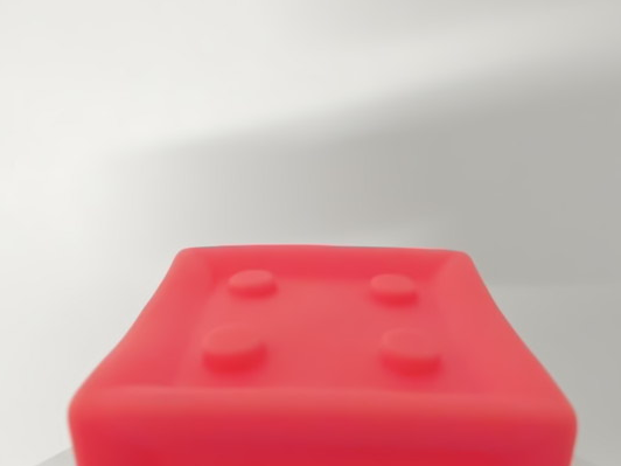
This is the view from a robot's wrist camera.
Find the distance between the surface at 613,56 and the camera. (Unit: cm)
The camera is 17.7cm from the surface at 613,56.

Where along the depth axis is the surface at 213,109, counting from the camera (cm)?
Roughly 18.6cm.

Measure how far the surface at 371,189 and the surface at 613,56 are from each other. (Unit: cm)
8.2cm or so.

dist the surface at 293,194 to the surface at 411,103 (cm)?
Close to 4.7cm.

